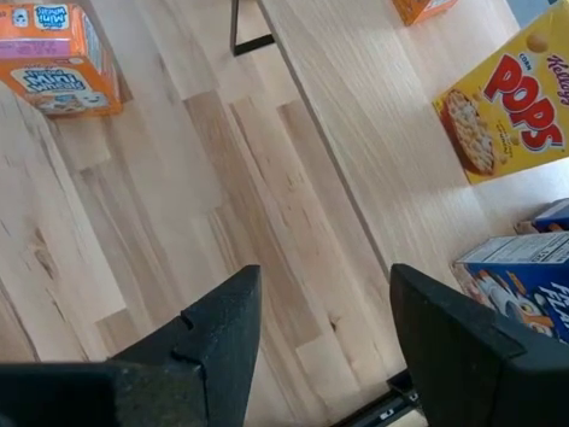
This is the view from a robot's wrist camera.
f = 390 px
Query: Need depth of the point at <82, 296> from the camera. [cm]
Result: 38.1 cm from the camera.
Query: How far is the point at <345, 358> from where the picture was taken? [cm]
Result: Around 41.4 cm.
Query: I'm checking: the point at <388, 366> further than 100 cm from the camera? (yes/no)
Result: No.
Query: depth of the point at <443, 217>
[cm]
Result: 28.9 cm, roughly.
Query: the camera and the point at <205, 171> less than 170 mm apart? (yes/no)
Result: No.
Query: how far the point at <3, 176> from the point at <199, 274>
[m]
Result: Roughly 0.212 m in a straight line.
